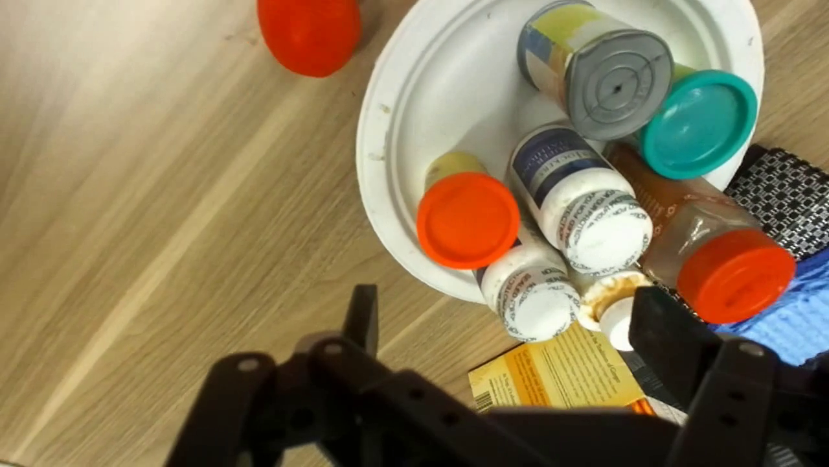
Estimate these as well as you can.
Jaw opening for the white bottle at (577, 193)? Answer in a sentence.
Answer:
To fit around the white bottle at (577, 193), the fingers should spread 1.6 in.
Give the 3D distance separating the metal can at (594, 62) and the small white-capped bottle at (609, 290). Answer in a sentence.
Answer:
The distance of the metal can at (594, 62) from the small white-capped bottle at (609, 290) is about 4.2 in.
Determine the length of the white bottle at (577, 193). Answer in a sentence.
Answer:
A ruler laid along the white bottle at (577, 193) would read about 3.3 in.
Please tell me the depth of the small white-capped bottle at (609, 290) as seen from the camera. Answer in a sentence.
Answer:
Looking through the camera, the small white-capped bottle at (609, 290) is about 9.0 in away.
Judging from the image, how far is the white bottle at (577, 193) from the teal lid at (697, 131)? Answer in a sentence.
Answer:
The 3D distance between the white bottle at (577, 193) and the teal lid at (697, 131) comes to 2.8 in.
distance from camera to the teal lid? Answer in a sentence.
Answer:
The depth of the teal lid is 8.8 in.
